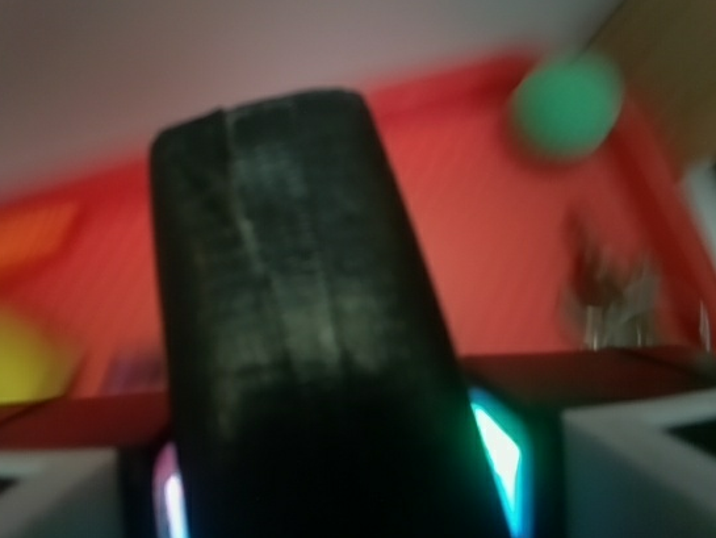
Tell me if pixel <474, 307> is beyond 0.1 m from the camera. Yes.
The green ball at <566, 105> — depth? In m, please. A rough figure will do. The depth is 0.17 m.
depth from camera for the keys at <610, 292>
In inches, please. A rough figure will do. 7 in from the camera.
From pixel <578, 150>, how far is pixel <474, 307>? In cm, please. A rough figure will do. Roughly 8 cm.
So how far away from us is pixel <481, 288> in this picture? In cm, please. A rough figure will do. About 19 cm from the camera.
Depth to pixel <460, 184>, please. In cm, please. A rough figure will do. Maybe 19 cm.
